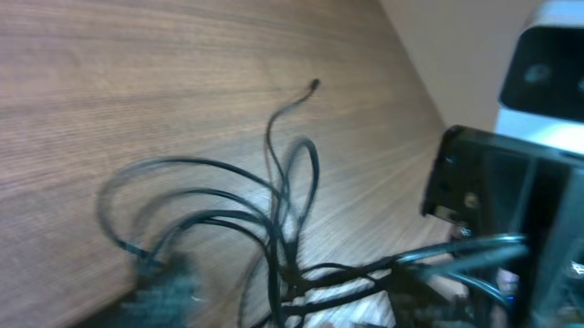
point (247, 218) minus point (38, 176) depth	9.0 centimetres
depth to point (102, 240)	19.7 centimetres
true distance point (102, 240) to point (247, 218)	11.8 centimetres
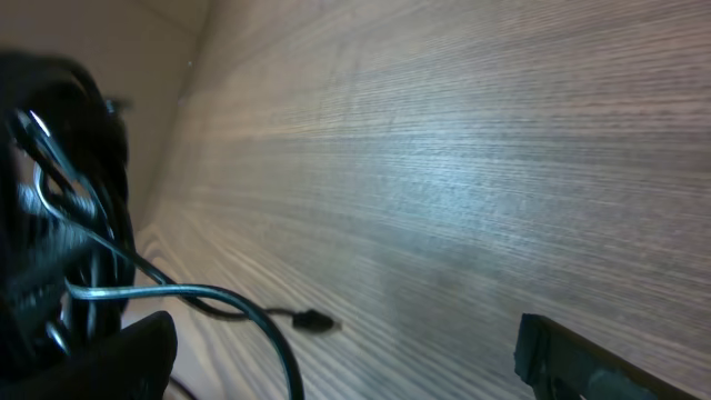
point (240, 150) minus point (536, 345) depth	38.6 centimetres
depth to point (312, 385)	26.2 centimetres
true distance point (536, 345) to point (583, 359)	1.7 centimetres
